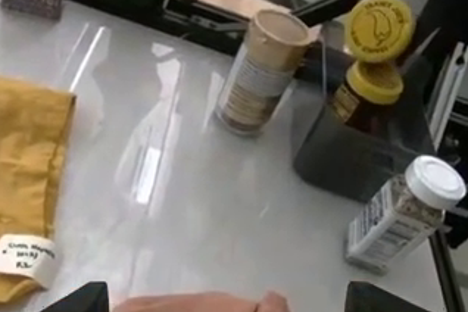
**Question:** How wide is the lid at (436, 181) from the gripper's point of view?
**Answer:** 4 cm

**Question:** How wide is the tan-lidded jar at (268, 58) where the fingers would close on it?
**Answer:** 5 cm

**Question:** Let's figure out how wide the white-lidded jar at (399, 218) is.
**Answer:** 5 cm

**Question:** The tan-lidded jar at (268, 58) — real length?
**Answer:** 12 cm

**Question:** In this picture, how far from the camera is the lid at (436, 181)?
**Answer:** 36 cm

**Question:** wondering how long the white-lidded jar at (399, 218) is
**Answer:** 11 cm

